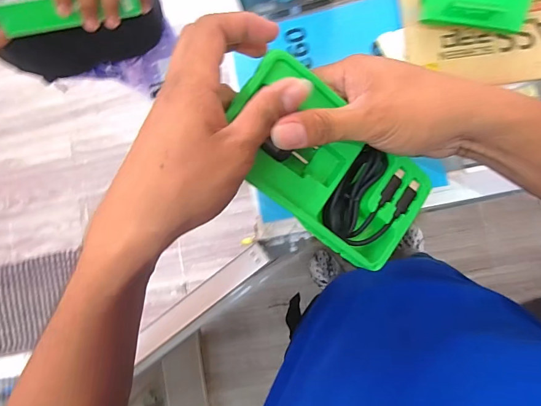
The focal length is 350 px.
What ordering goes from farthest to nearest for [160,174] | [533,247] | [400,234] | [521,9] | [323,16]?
[533,247] → [323,16] → [521,9] → [400,234] → [160,174]

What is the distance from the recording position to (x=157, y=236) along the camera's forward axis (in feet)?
0.65

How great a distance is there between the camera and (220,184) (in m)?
0.20

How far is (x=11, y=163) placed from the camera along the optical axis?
163.2cm

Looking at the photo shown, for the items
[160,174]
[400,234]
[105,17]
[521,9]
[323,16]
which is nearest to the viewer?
[160,174]

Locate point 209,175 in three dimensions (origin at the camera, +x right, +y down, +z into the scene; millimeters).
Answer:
(-34, -15, 196)

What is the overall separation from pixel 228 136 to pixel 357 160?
10.4 centimetres

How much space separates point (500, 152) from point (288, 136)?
0.15 m

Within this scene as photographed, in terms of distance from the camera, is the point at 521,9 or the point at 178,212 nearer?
the point at 178,212

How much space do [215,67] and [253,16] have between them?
0.04 meters

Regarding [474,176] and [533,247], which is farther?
[533,247]

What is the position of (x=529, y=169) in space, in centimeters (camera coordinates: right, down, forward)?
(17.9, -2.3, 23.8)

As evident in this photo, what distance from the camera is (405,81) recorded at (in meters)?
0.22

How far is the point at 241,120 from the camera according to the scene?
8.19 inches

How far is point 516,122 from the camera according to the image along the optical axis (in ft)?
0.71

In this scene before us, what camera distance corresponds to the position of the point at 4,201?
1671mm

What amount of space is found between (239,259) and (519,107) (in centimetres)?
26.3

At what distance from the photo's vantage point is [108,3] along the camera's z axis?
0.44m

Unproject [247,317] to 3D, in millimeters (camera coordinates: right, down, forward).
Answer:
(-91, 447, 1383)

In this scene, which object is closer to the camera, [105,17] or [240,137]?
[240,137]

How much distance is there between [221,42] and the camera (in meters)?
0.21

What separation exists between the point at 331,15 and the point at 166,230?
30.4 centimetres
